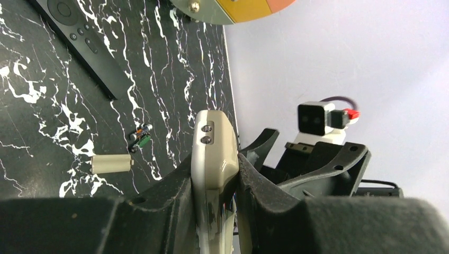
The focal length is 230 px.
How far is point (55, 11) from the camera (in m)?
0.241
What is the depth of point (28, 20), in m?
0.229
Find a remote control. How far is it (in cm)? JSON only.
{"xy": [63, 15], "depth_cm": 24.7}
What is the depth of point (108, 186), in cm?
31.1
